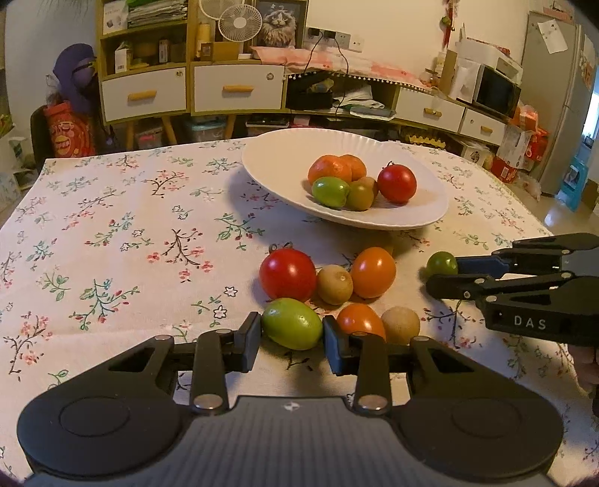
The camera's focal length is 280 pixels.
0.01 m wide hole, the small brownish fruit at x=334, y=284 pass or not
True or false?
false
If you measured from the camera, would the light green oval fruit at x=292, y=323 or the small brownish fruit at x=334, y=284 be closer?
That's the light green oval fruit.
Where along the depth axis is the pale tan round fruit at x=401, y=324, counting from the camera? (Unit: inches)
6.0 in from the camera.
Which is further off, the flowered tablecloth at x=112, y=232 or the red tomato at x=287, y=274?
the flowered tablecloth
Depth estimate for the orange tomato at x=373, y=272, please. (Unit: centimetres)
The camera is 18.0 cm from the orange tomato at x=373, y=272.
